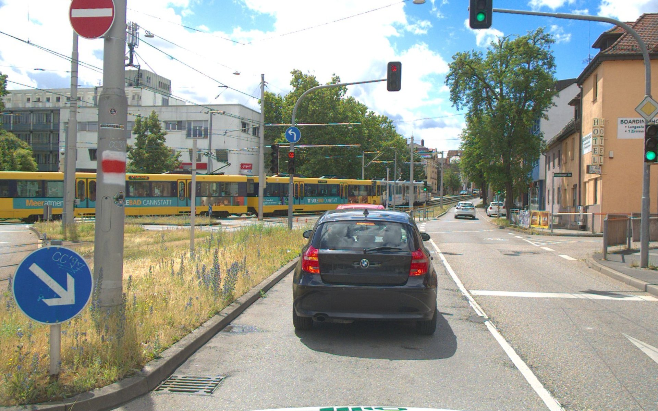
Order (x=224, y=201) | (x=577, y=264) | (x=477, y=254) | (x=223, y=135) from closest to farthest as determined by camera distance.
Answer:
1. (x=577, y=264)
2. (x=477, y=254)
3. (x=224, y=201)
4. (x=223, y=135)

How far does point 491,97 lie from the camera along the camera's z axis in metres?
43.7

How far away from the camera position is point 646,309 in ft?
27.5

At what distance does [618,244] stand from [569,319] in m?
10.7

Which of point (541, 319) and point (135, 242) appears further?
point (135, 242)

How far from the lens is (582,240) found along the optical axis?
75.7 feet

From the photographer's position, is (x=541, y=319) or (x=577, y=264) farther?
(x=577, y=264)

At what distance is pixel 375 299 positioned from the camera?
6.09 metres

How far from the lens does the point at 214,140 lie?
7125 cm

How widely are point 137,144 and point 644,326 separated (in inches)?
2513

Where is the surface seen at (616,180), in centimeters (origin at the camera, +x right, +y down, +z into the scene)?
(1415, -102, 2776)

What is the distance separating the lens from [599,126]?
27.6 metres

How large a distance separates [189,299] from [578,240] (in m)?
19.8

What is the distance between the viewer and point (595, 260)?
13928mm

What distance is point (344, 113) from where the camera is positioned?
77416mm

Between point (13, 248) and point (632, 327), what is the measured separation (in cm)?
1741

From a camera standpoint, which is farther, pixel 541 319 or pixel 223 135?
pixel 223 135

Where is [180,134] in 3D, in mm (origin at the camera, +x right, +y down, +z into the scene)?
(-20096, -8521, 72455)

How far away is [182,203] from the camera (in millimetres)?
43421

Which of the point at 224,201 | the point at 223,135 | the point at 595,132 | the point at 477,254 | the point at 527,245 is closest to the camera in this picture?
the point at 477,254

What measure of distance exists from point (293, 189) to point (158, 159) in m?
20.2

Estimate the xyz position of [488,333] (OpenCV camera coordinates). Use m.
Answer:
(1.85, 1.50, 6.65)

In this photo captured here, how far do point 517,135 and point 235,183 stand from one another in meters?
23.6
